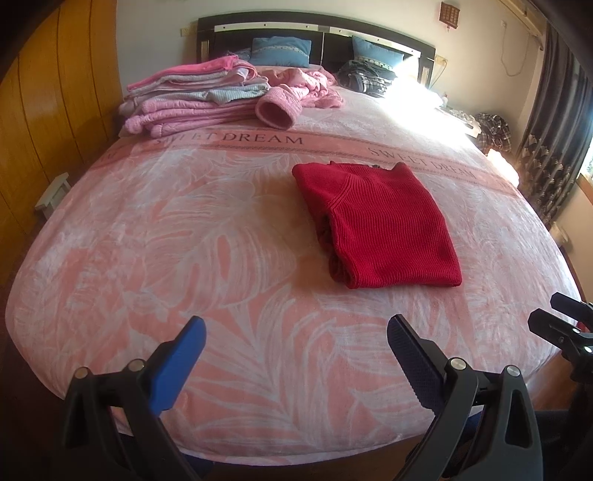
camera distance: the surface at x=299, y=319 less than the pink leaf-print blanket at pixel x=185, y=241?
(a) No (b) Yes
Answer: b
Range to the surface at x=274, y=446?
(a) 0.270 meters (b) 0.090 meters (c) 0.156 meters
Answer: c
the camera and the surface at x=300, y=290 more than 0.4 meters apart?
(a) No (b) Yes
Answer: a
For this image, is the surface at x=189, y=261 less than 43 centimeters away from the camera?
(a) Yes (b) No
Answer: a
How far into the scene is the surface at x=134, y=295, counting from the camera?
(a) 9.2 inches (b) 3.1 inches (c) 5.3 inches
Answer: a
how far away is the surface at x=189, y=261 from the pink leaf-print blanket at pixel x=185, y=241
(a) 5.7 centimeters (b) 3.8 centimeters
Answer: b
